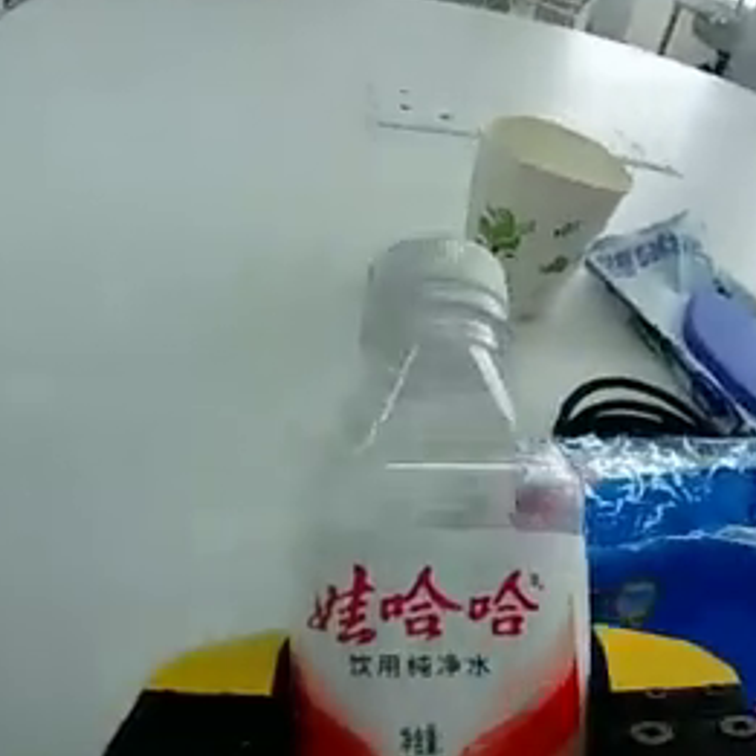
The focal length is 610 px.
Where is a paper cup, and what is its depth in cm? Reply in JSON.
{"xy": [548, 186], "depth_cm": 24.8}
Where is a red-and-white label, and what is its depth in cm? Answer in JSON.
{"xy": [438, 641], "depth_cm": 7.7}
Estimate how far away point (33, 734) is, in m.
0.119
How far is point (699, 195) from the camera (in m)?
0.507
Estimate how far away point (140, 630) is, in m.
0.154
